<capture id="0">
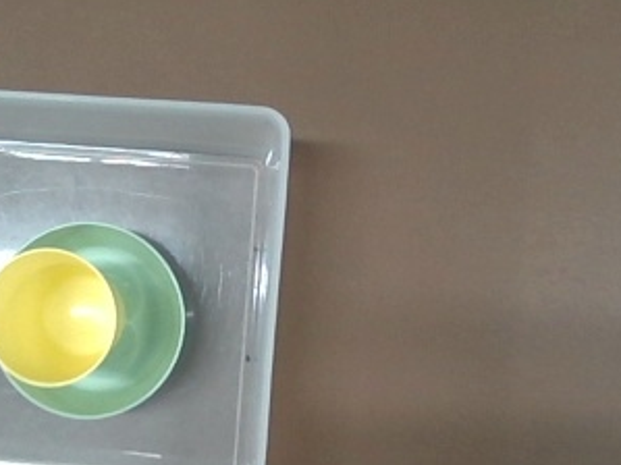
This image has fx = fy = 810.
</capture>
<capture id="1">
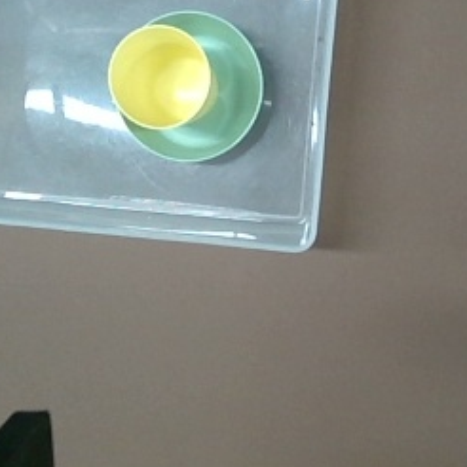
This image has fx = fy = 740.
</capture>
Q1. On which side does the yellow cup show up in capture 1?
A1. left

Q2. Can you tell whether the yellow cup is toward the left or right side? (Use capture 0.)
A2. left

